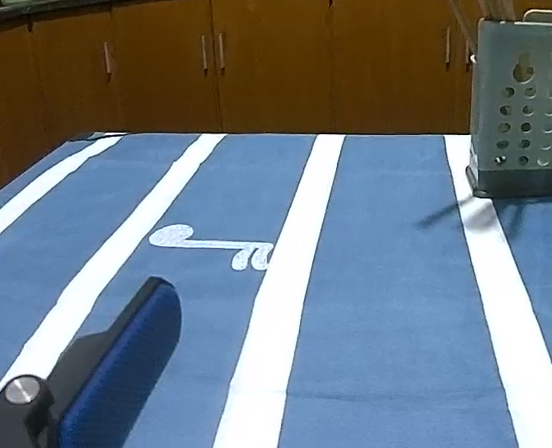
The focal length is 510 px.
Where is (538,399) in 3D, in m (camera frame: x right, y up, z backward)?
(0.117, -0.087, -0.205)

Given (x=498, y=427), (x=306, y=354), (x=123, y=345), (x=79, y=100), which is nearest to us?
(x=123, y=345)

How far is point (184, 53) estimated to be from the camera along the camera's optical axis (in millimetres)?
1570

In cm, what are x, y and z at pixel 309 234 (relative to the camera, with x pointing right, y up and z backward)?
(2.4, -0.7, -36.2)

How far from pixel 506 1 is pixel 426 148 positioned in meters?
0.198

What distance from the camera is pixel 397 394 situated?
0.227 meters

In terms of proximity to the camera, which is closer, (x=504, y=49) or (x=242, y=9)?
(x=504, y=49)

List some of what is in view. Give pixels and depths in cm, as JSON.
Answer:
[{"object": "pale green perforated utensil holder", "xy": [545, 109], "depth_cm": 33.7}, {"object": "blue tablecloth", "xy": [376, 265], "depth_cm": 32.2}]

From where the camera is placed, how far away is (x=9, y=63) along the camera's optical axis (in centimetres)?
158.5

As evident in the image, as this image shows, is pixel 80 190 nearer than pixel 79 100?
Yes

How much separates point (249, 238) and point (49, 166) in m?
0.278

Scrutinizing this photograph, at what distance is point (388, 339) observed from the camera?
0.854 ft

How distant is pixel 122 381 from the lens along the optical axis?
0.316ft

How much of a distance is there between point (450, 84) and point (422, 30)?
0.192 meters

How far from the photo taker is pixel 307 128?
1608mm

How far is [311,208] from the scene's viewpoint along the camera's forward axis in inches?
15.63

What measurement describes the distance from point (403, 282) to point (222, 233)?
14.0 cm

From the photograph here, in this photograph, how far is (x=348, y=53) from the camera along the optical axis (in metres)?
1.453
